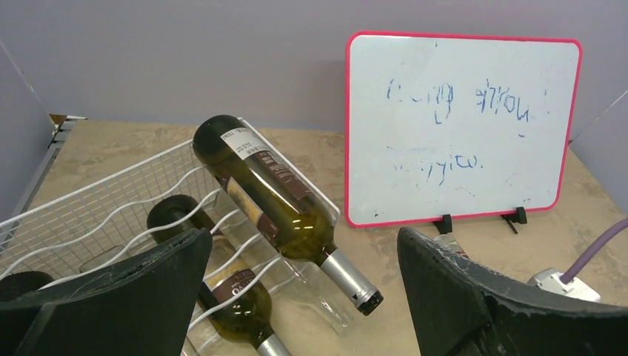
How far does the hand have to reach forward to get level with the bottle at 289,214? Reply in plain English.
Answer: 12.0 cm forward.
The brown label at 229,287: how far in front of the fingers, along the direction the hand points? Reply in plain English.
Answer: 7.6 cm along the approach axis.
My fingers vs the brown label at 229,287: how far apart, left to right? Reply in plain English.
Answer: Approximately 9.5 cm to the left.
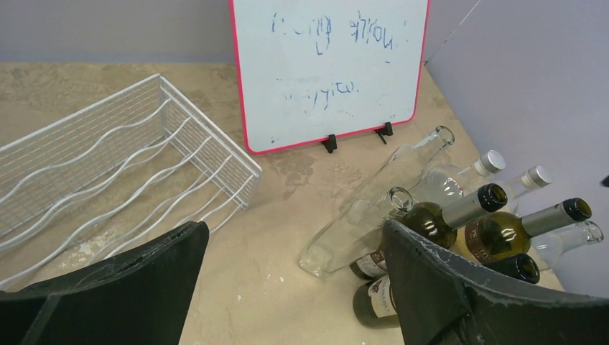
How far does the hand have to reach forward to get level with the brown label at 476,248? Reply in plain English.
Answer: 14.7 cm forward.
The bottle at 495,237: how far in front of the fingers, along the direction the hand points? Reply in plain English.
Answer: 14.5 cm along the approach axis.
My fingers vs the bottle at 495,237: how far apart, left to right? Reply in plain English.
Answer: Approximately 27.1 cm to the right.
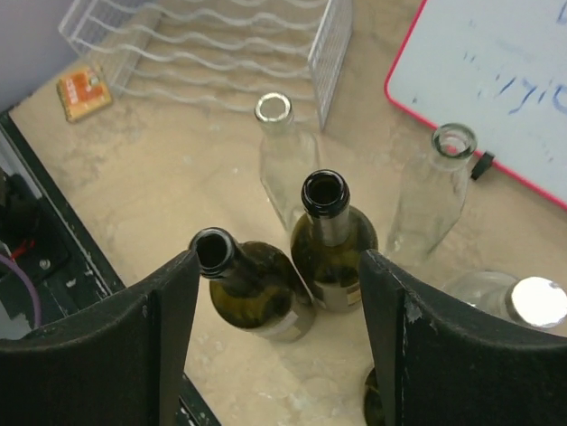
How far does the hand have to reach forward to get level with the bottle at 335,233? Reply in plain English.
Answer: 7.1 cm forward.
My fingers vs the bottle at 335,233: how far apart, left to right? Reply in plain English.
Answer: Approximately 3.6 cm to the right.
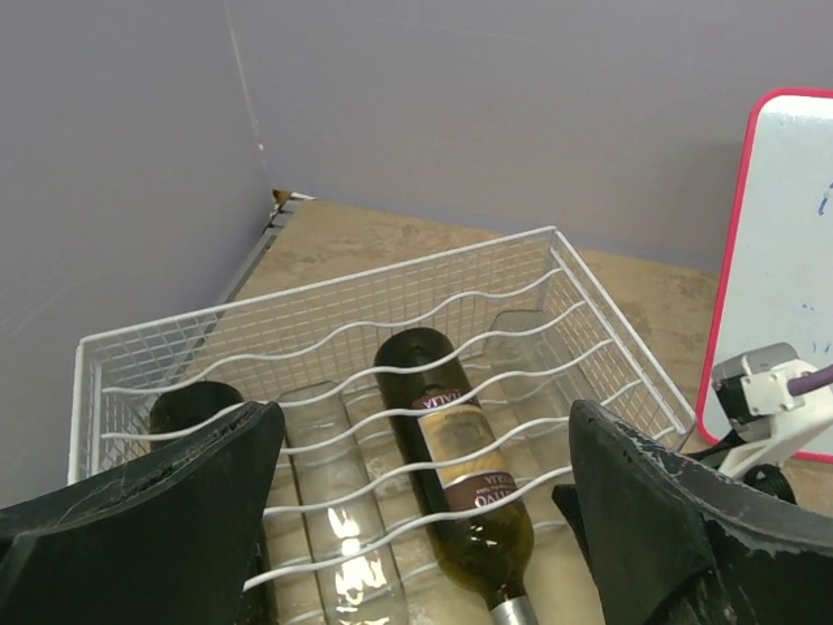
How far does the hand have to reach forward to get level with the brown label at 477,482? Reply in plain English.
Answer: 9.9 cm forward.
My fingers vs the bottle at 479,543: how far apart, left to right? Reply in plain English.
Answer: Approximately 2.6 cm to the right.
